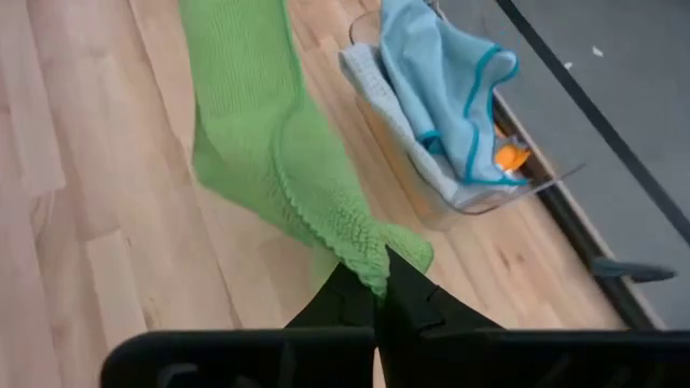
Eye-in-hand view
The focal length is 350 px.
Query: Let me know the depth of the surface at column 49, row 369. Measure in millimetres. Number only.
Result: 354
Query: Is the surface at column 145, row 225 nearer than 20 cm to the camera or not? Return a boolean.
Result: false
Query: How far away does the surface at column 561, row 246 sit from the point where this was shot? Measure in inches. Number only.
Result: 16.5
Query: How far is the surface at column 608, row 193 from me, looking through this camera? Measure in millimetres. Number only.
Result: 1314
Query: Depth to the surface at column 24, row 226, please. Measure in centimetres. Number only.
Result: 40.4
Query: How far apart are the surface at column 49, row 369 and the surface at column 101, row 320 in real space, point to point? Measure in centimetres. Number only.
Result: 6.3
